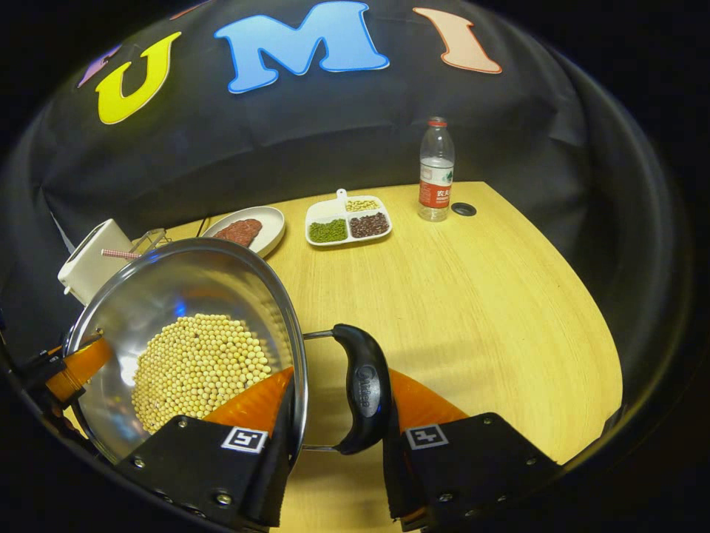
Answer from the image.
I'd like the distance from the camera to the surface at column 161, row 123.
32.4 cm.

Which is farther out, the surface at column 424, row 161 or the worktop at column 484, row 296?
The surface at column 424, row 161.

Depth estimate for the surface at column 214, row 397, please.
13.3 cm.

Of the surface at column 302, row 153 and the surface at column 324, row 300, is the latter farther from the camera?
No.

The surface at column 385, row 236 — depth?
41.9 cm.

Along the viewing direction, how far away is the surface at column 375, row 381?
9.8 cm.

